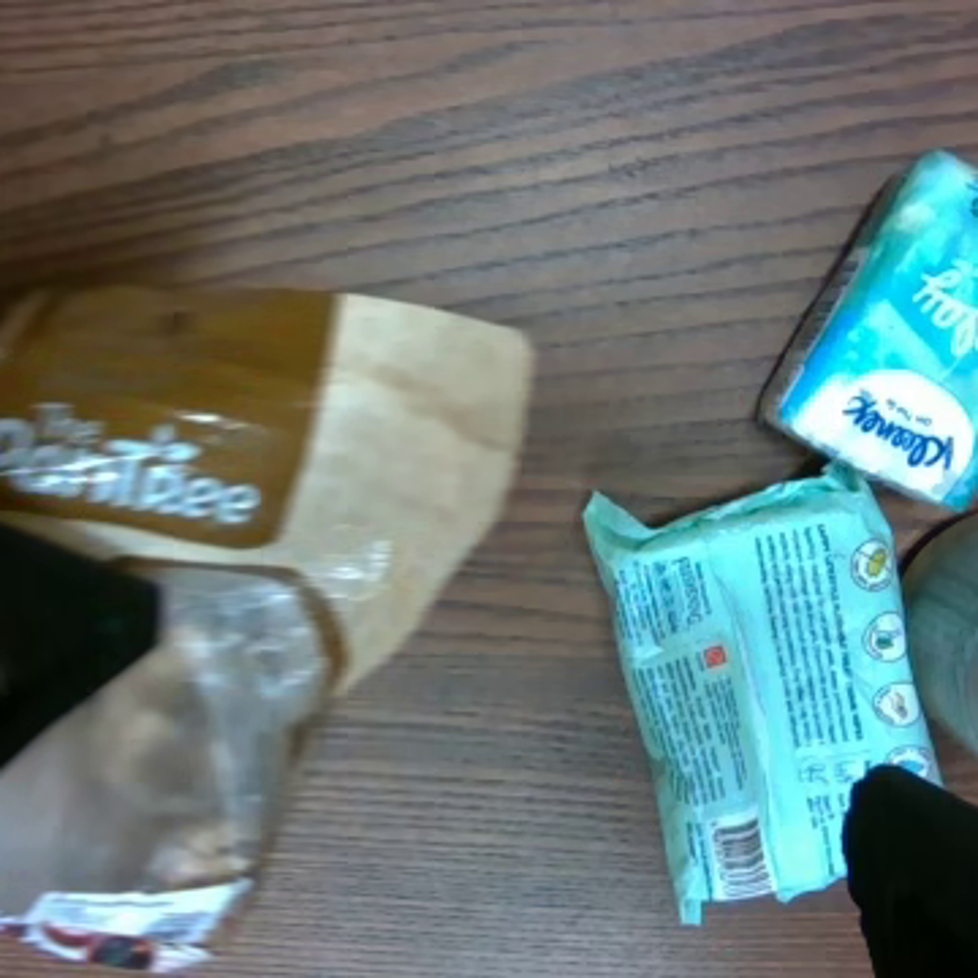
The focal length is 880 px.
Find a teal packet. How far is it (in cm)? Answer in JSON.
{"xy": [751, 588], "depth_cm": 22.1}
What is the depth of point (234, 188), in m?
0.25
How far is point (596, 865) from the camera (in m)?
0.26
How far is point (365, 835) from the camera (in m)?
0.27
